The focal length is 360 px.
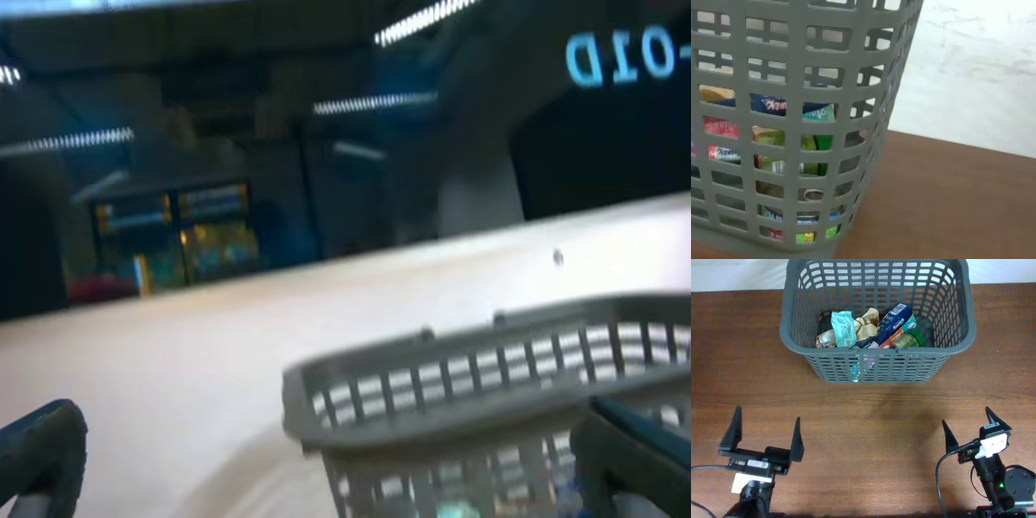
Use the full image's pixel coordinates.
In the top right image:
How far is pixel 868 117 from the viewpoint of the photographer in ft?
0.793

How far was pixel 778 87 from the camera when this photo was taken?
0.214m

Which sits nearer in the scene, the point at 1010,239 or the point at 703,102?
the point at 703,102

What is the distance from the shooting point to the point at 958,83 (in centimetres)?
58.4

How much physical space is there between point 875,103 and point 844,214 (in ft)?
0.349

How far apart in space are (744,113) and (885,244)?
214 mm

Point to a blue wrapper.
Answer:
(771, 104)

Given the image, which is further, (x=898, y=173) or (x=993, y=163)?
(x=993, y=163)

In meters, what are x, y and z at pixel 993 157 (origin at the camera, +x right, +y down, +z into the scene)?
(0.206, 0.046, 0.590)

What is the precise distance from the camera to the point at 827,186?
258mm

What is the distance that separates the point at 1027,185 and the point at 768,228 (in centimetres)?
38.7

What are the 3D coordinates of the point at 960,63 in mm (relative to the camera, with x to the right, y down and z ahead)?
(146, -100, 571)

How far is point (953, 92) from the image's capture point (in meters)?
0.591

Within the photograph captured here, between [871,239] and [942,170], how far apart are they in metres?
0.197

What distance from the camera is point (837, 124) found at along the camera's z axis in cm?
23.0

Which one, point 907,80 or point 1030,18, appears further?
point 907,80

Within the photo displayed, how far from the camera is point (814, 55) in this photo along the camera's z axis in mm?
202

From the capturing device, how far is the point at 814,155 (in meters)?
0.240
